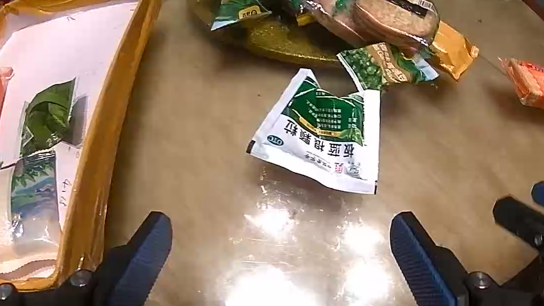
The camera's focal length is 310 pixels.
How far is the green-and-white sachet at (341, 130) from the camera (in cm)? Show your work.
True span ≈ 6.8 cm
Endpoints: (274, 103), (379, 146)
Span in pixels = √((379 - 274)² + (146 - 103)²) = 113 px
Distance from the camera = focal length × true span / span in pixels = 310 × 6.8 / 113 = 18.7 cm
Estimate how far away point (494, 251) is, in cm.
17.7
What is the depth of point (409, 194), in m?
0.21
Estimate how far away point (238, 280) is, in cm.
16.8
